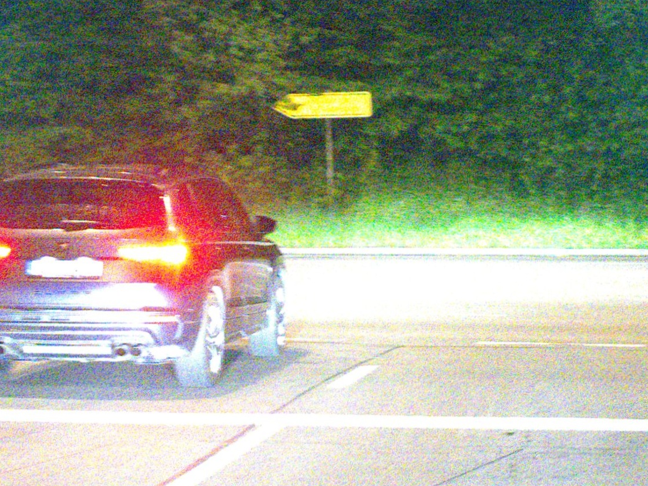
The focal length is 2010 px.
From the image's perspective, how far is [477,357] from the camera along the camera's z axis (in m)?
16.9

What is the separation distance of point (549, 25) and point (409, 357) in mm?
27062

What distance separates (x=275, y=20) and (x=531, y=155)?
19.8 ft

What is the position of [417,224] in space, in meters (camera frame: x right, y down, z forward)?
(1.84, -0.35, 39.63)

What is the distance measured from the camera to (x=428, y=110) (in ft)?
138

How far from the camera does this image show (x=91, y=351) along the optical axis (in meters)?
13.3

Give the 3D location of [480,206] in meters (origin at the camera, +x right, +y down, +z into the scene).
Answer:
(3.18, -0.74, 40.91)

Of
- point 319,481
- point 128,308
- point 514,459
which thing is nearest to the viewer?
point 319,481

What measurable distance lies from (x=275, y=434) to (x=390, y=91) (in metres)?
30.2

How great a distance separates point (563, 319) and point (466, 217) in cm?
1807

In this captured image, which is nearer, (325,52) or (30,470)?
(30,470)

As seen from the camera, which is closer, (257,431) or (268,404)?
(257,431)

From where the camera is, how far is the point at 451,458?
36.0ft

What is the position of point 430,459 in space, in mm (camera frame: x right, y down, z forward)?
(574, 1163, 10909)

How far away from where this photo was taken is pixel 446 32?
43.3 metres

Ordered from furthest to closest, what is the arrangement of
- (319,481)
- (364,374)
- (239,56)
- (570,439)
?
1. (239,56)
2. (364,374)
3. (570,439)
4. (319,481)

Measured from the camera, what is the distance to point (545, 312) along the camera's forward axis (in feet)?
74.4

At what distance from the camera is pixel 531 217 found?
3929 cm

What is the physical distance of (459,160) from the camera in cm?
4410

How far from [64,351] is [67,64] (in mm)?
31514

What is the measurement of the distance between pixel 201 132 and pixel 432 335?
2374 cm

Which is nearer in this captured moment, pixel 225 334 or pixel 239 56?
pixel 225 334

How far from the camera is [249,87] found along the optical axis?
41334mm
